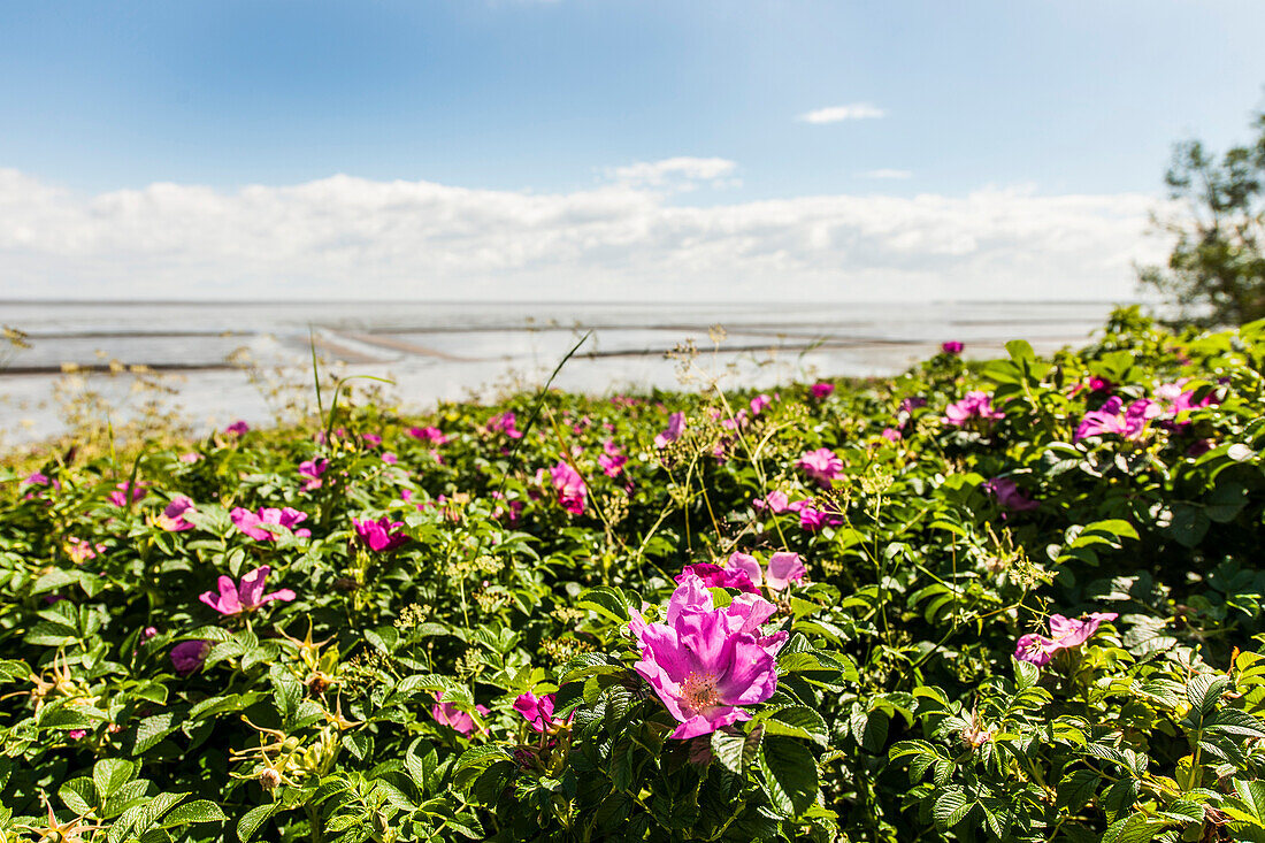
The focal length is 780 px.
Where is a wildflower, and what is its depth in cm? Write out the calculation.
Pixel: (708, 657)
Edges: (699, 734), (703, 581)
Apparent size = √((703 − 699)² + (734 − 581)²) = 153 px
Real size ≈ 7.6 cm
Distance = focal length × real size / apparent size = 780 × 7.6 / 153 = 38.7 cm
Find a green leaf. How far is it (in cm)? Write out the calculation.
Pixel: (797, 722)
Edges: (757, 715), (827, 729)
Apparent size = √((827 − 757)² + (729 − 715)²) = 71 px
Real size ≈ 3.6 cm
Distance = focal length × real size / apparent size = 780 × 3.6 / 71 = 39.5 cm
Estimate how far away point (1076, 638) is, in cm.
49.9
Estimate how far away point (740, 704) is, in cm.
36.5
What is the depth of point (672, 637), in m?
0.392
